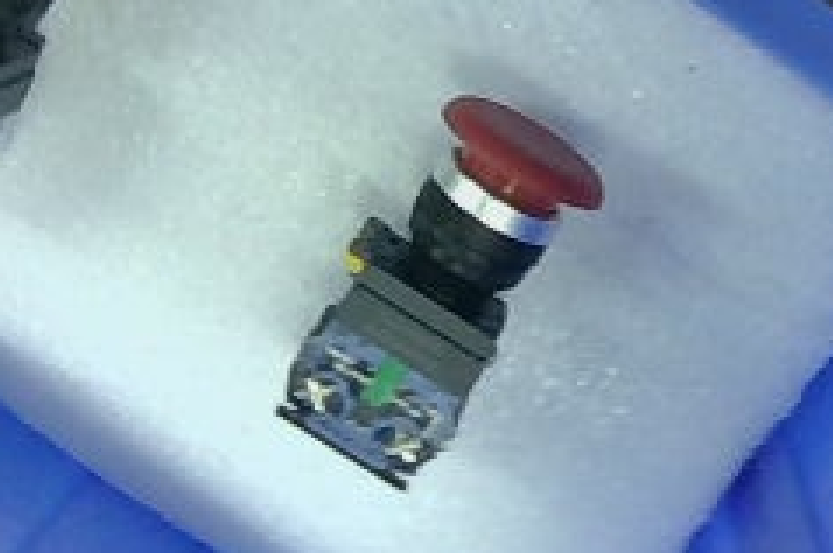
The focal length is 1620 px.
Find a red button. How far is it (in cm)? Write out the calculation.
Location: (516, 155)
Opposite edges: (444, 115), (597, 207)
Size in pixels = sqrt((597 - 444)^2 + (207 - 115)^2) = 179 px
Physical size: about 3.8 cm
Distance from the camera = focal length * physical size / size in pixels = 1620 * 3.8 / 179 = 34.4 cm
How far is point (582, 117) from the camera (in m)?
0.356
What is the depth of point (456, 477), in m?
0.366
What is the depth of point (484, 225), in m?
0.337
